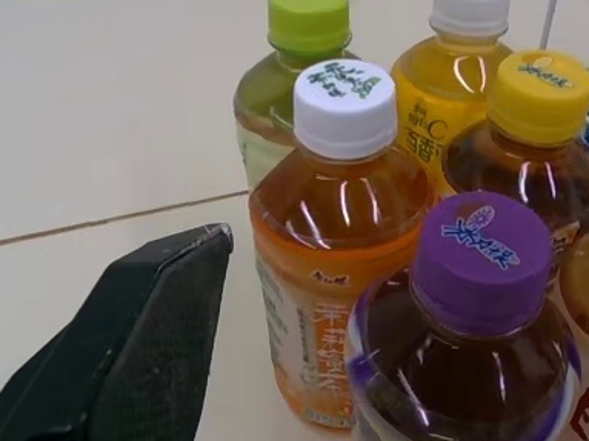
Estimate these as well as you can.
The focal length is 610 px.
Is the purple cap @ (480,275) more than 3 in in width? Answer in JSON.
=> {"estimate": false}
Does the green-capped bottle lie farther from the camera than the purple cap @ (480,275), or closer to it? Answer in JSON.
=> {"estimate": "farther"}
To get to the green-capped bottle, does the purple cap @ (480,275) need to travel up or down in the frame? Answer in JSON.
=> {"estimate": "up"}
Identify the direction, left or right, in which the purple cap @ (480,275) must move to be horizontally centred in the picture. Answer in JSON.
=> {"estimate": "left"}
